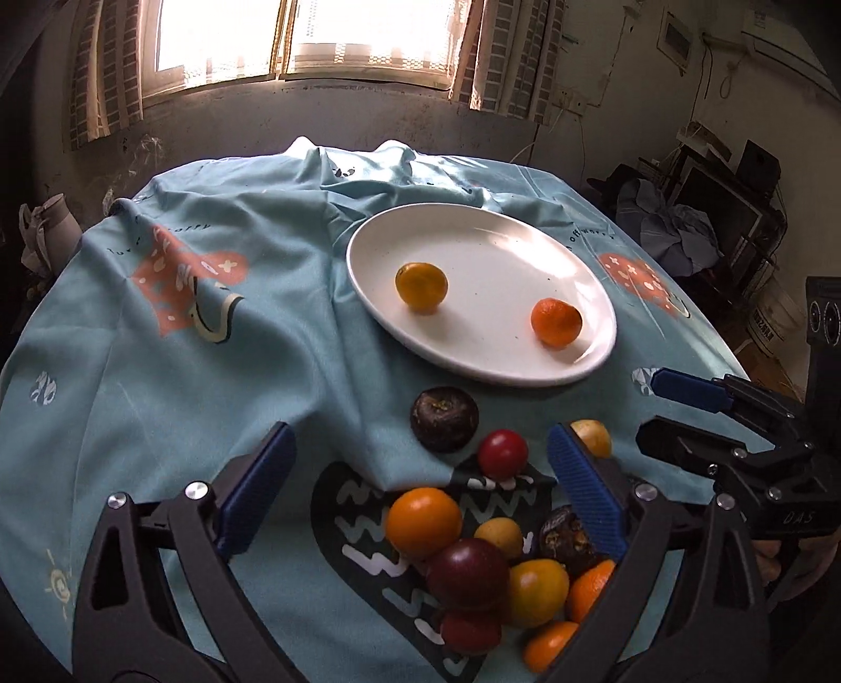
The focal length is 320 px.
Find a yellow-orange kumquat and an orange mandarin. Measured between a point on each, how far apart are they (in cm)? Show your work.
Yellow-orange kumquat: pixel (421, 286), depth ≈ 24.2 cm
Orange mandarin: pixel (555, 322), depth ≈ 24.2 cm
Offset across the image ≈ 11.0 cm
Depth offset = 24.2 - 24.2 = 0.0 cm
Total distance = √(offset across the image² + depth offset²) = √(11.0² + 0.0²) = 11.0 cm
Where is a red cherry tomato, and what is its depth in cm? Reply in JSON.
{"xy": [503, 454], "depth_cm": 17.1}
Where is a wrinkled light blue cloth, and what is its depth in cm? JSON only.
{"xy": [209, 342], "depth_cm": 20.4}
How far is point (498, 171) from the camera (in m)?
0.58
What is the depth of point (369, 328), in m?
0.24
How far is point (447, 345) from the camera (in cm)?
24.1
